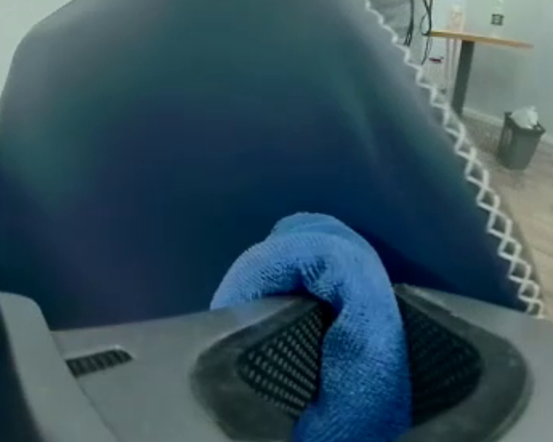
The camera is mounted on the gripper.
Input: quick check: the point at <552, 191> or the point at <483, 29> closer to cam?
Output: The point at <552, 191> is in front.
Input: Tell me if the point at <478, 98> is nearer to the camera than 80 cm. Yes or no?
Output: no
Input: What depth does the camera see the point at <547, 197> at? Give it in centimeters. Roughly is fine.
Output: The camera is 73 cm from the point at <547, 197>.
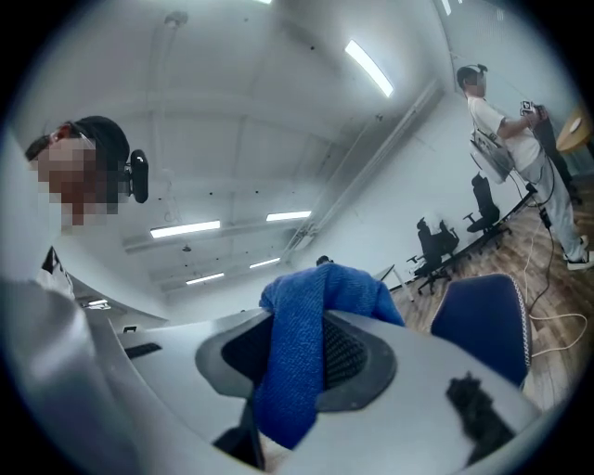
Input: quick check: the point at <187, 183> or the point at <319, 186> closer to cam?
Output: The point at <187, 183> is in front.
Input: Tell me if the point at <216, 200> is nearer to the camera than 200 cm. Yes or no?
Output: no
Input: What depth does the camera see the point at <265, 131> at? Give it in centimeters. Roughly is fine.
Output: The camera is 224 cm from the point at <265, 131>.
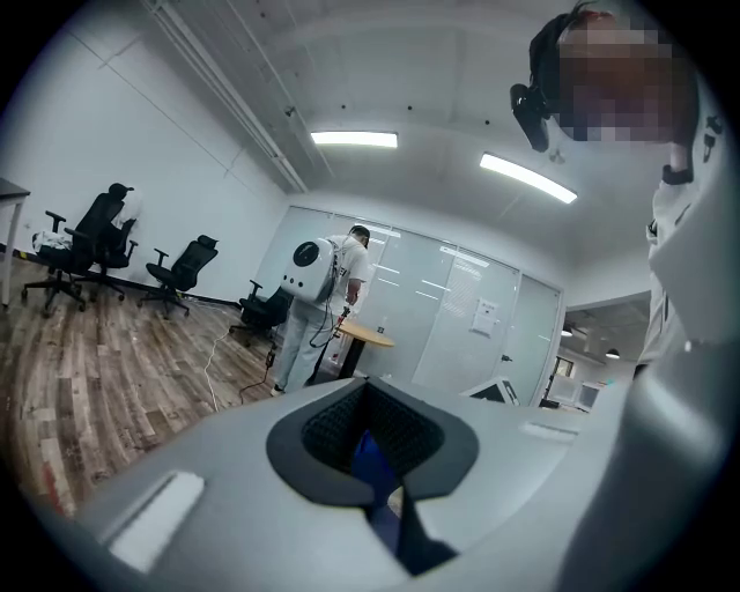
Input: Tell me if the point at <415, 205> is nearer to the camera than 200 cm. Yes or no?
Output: no
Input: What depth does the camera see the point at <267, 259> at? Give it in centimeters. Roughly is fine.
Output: The camera is 316 cm from the point at <267, 259>.
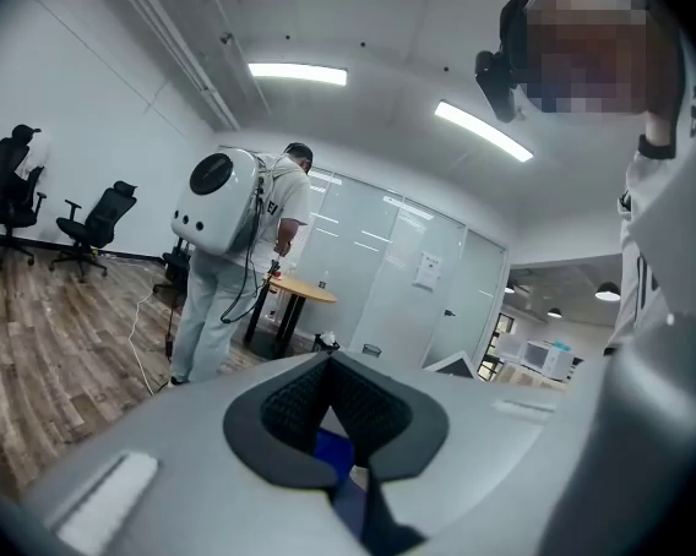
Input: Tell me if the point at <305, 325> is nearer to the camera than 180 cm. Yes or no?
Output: no
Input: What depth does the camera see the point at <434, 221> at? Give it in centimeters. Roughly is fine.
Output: The camera is 261 cm from the point at <434, 221>.
